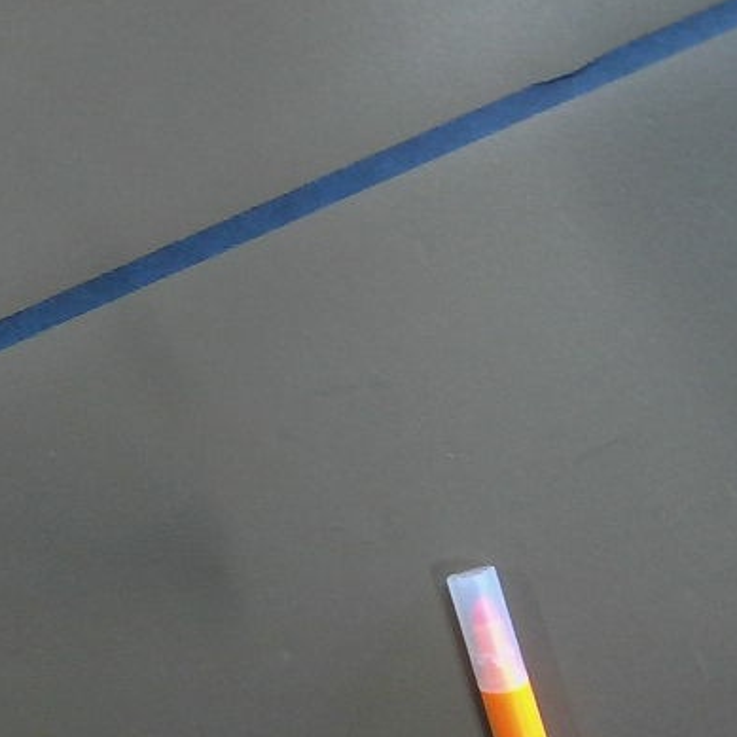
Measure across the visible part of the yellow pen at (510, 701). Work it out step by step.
Physical size ≈ 1.5 cm
Endpoints: (485, 709), (533, 694)
Size in the image = √((533 − 485)² + (709 − 694)²) = 50 px
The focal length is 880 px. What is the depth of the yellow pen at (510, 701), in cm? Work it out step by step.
Distance = focal length × physical size ÷ size in the image = 880 × 1.5 ÷ 50 = 26.4 cm
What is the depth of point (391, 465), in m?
0.29
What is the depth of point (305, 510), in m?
0.29
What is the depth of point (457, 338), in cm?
29.1
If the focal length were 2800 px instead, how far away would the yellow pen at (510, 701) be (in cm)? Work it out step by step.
Distance = focal length × physical size ÷ size in the image = 2800 × 1.5 ÷ 50 = 84.0 cm
